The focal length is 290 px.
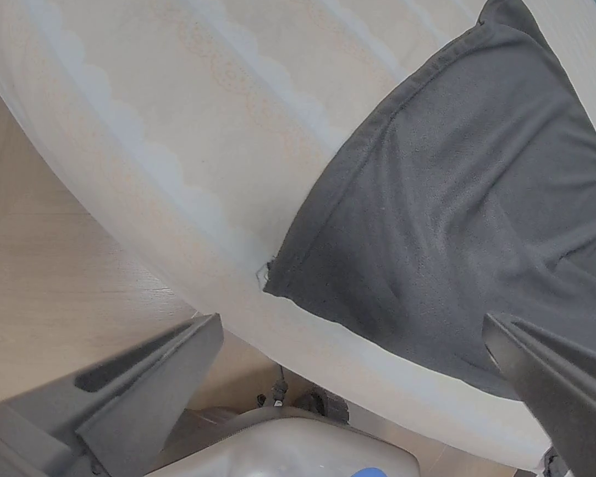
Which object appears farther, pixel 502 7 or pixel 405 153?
pixel 502 7

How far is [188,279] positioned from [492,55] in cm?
31.1

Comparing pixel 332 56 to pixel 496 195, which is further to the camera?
pixel 496 195

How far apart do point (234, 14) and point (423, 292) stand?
203 mm

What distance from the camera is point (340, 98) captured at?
15.4 centimetres

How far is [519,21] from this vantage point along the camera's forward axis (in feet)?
0.676

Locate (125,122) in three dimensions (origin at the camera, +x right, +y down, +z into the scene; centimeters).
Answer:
(-8.8, -5.2, 12.5)

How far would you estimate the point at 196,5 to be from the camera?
129 millimetres

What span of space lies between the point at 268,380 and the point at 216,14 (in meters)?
0.554

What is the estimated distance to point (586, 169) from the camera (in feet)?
0.826

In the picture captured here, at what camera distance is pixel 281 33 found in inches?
5.67

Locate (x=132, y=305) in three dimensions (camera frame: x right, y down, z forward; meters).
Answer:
(-0.306, 0.131, 0.510)

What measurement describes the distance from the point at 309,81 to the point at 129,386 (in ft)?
0.522

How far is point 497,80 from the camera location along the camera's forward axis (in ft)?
0.637

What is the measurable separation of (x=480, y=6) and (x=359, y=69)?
216mm

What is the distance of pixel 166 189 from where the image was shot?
0.438 ft

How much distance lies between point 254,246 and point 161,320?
0.472m

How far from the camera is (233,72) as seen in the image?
0.137 metres

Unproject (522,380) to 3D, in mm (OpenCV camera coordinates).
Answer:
(59, 43, 62)

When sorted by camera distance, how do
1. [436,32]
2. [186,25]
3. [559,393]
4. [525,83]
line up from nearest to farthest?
1. [559,393]
2. [186,25]
3. [436,32]
4. [525,83]

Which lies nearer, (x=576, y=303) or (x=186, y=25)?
(x=186, y=25)

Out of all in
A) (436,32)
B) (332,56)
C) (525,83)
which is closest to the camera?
(332,56)

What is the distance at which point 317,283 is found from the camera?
0.151 meters
